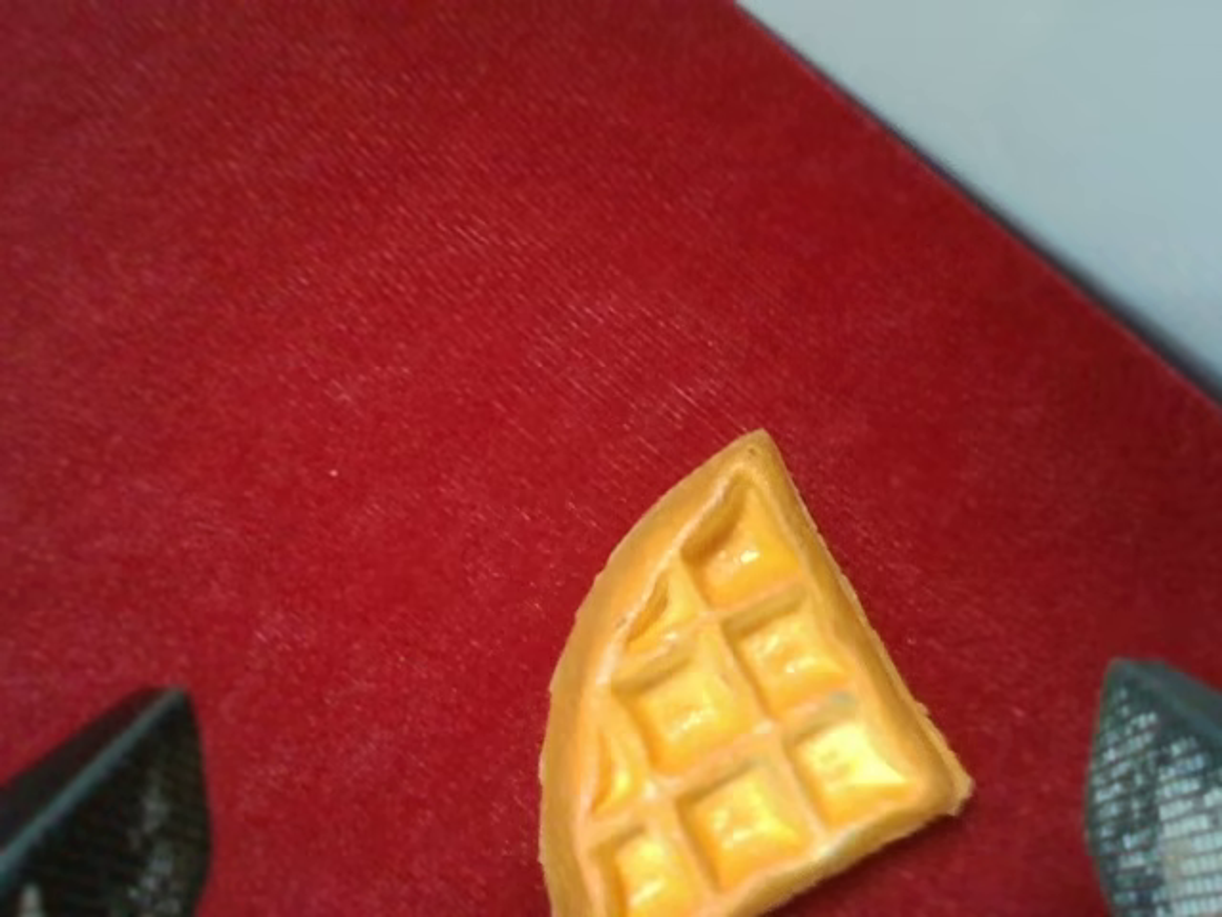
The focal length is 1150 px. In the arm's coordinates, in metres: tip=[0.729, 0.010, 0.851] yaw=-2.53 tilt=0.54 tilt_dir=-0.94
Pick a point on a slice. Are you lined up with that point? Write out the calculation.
Slice: pixel (739, 746)
Spot straight below the gripper: (637, 709)
Offset right in the picture ~ 0.019 m
Offset up in the picture ~ -0.007 m
Picture right, in the arm's axes = (cos(yaw), sin(yaw)) = (cos(-2.53), sin(-2.53)) = (-0.819, -0.574)
Picture up, in the arm's axes = (-sin(yaw), cos(yaw)) = (0.574, -0.819)
Move = offset right * picture right + offset up * picture up = 0.019 * (-0.819, -0.574) + (-0.007) * (0.574, -0.819) = (-0.020, -0.005) m
Goal = tip + move = (0.729, 0.010) + (-0.020, -0.005) = (0.709, 0.005) m
Length of the move = sqrt((-0.020)**2 + (-0.005)**2) = 0.021 m
Lined up (within 0.02 m)? 0.021 >= 0.02, so no
